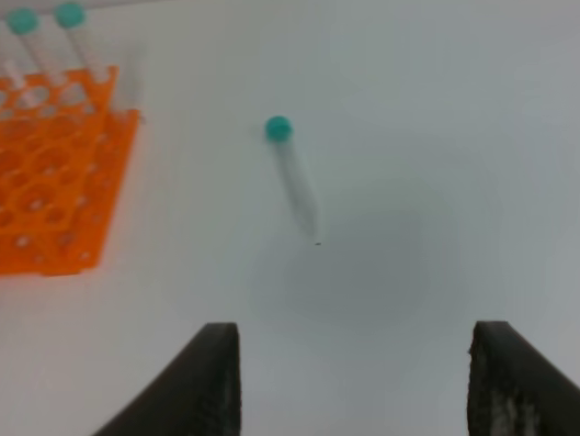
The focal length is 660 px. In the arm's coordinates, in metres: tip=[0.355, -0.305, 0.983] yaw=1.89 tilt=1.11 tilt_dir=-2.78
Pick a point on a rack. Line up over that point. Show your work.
Rack: at (41, 192)
Spot straight below the gripper: below the picture
Error right in the picture: about -0.225 m
Error up in the picture: about 0.257 m
Picture right, in the arm's axes = (cos(yaw), sin(yaw)) = (cos(1.89), sin(1.89)) = (-0.314, 0.949)
Picture up, in the arm's axes = (-sin(yaw), cos(yaw)) = (-0.949, -0.314)
Move = error right * picture right + error up * picture up = -0.225 * (-0.314, 0.949) + 0.257 * (-0.949, -0.314) = (-0.173, -0.294) m
Goal = tip + move = (0.355, -0.305) + (-0.173, -0.294) = (0.182, -0.599) m
Distance to move = sqrt((-0.173)^2 + (-0.294)^2) = 0.341 m
Lined up to begin with (within 0.02 m)? 0.341 >= 0.02, so no
